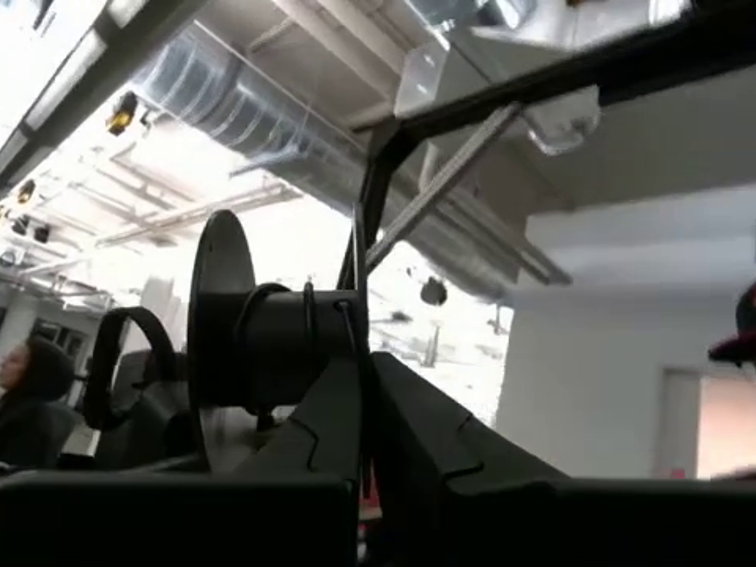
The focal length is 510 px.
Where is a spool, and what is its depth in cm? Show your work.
Location: (270, 331)
Opposite edges: (188, 341), (364, 341)
Size in pixels = 364 − 188 = 176 px
Actual size ≈ 4.2 cm
Distance = focal length × actual size / size in pixels = 510 × 4.2 / 176 = 12.2 cm
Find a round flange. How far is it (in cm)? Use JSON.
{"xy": [210, 329], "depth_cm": 12.6}
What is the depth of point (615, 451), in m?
3.167
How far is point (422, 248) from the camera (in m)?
3.672
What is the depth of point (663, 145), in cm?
287.9
